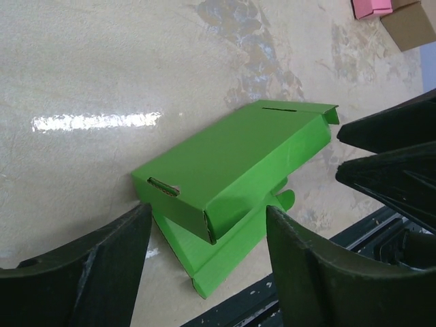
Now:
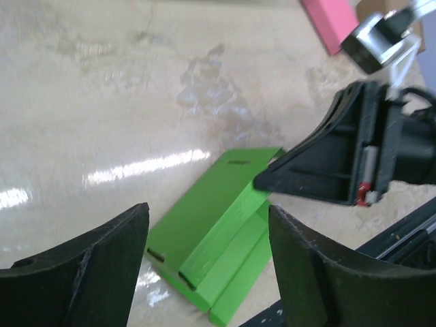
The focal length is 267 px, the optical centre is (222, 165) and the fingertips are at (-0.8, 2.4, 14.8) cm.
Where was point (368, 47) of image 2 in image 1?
out of view
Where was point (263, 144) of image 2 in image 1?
[283, 95]
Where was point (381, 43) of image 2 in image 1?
out of view
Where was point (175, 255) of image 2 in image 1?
[195, 190]
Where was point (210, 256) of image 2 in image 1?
[244, 202]
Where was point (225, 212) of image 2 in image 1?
[267, 155]
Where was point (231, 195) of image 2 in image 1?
[273, 140]
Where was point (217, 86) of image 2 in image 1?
[245, 9]
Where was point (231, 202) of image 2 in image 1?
[274, 147]
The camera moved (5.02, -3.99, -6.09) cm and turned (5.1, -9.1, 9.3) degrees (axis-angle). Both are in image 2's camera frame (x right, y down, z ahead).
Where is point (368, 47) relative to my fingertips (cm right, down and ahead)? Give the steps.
In image 1: out of view, so can't triangulate
Depth by eye: about 21.5 cm
Right of the camera: about 11.9 cm
Down from the camera: about -9.7 cm
Offset = (right, down, depth) - fingertips = (11.9, -9.7, 21.5) - (-0.8, 2.4, 14.8) = (12.7, -12.1, 6.7) cm
Is that point where the fingertips would close? no
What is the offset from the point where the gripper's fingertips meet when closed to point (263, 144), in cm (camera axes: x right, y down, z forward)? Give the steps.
In image 1: (283, 95)
Lens distortion: small
With the camera's turn undone = (283, 95) rotated by (-5.1, 9.1, -9.3) degrees = (317, 105)
Disparity in x = 317 - 263 = 54 px
Pixels from centre = 317 - 222 = 95 px
Depth = (focal length * move right - pixels from centre * move ahead) / disparity = (267 * 5.02 - 95 * (-6.09)) / 54 = (1340.34 - (-578.55)) / 54 = 1918.89 / 54 = 35.5 cm
Right of the camera = (x - centre x) * depth / focal length = (263 - 222) * 35.5 / 267 = 5.5 cm
Down from the camera = (y - centre y) * depth / focal length = (144 - 165) * 35.5 / 267 = -2.8 cm
Offset = (right, down, depth) - fingertips = (5.5, -2.8, 35.5) - (-0.8, 2.4, 14.8) = (6.3, -5.2, 20.7) cm
Is that point where the fingertips would close? no
